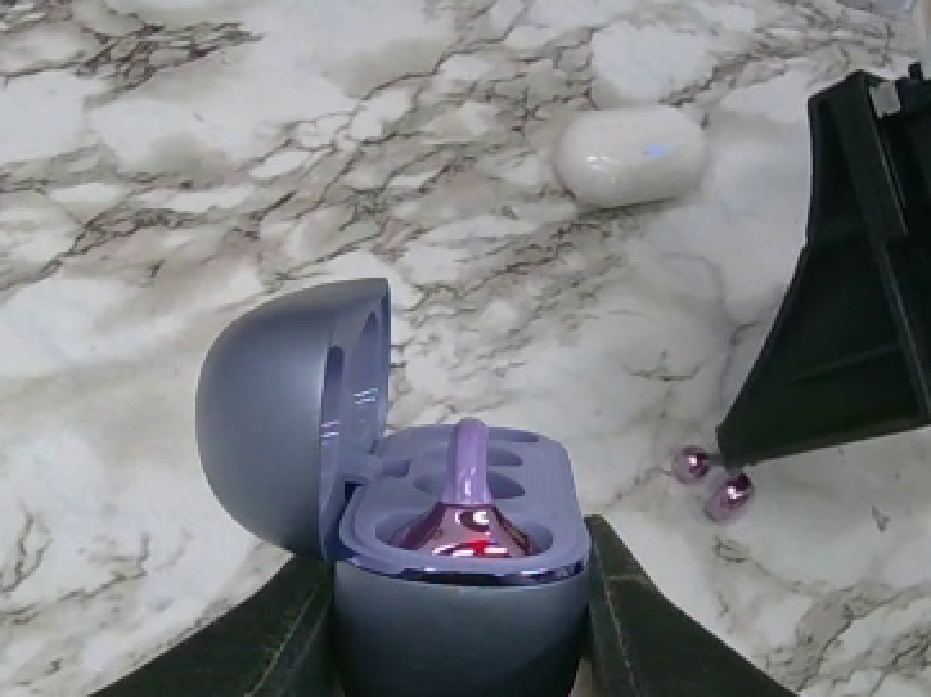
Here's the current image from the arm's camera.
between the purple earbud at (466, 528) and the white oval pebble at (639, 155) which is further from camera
The white oval pebble.

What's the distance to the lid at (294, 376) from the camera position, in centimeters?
The camera is 12.1 centimeters from the lid at (294, 376).

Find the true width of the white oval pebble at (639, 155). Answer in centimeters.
Approximately 3.9 centimeters.

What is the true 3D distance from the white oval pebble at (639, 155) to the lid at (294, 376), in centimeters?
~29.5 centimeters

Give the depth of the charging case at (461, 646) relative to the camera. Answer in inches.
It's 3.7 inches away.

